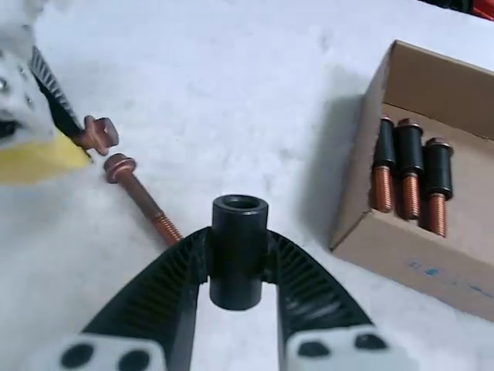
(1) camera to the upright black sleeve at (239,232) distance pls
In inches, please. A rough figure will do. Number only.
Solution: 5
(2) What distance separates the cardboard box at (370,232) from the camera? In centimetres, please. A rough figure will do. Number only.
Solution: 17
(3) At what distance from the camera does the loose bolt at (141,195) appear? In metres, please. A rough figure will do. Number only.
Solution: 0.20
